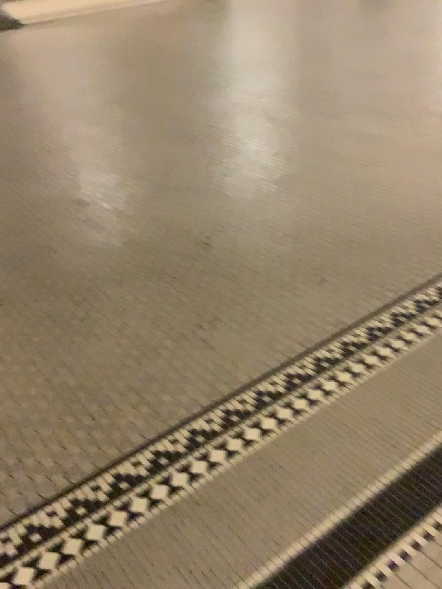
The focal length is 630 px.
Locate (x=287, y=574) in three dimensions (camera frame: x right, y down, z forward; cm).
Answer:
(15, 62, 144)

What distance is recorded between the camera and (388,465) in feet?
5.49

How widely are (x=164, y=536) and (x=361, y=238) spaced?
64.4 inches

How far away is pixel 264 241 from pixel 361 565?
1577 millimetres

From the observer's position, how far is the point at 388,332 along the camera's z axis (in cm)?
217

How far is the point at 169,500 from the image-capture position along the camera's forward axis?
1.63 metres

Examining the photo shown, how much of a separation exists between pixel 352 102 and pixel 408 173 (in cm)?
138

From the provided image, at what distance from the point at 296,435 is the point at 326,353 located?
1.26 feet

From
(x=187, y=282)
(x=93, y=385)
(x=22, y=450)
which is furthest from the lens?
(x=187, y=282)

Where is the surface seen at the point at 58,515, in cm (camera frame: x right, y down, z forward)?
(-41, 56, 161)

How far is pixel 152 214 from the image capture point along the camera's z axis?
122 inches

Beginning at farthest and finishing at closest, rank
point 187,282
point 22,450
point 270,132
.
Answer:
point 270,132 > point 187,282 > point 22,450

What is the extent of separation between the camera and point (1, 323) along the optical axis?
2.38m

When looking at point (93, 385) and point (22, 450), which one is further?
point (93, 385)

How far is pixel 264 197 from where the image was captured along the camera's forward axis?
318cm

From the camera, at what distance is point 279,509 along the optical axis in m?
1.59

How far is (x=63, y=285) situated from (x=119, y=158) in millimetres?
1448

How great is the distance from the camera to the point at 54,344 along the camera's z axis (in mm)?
2248

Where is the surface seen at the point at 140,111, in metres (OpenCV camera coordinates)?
(-0.60, -1.36, 4.58)

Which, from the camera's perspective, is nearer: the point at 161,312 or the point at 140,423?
the point at 140,423

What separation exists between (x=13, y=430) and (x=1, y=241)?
1337mm

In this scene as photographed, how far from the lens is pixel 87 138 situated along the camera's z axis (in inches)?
164

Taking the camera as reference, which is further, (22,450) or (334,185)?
(334,185)
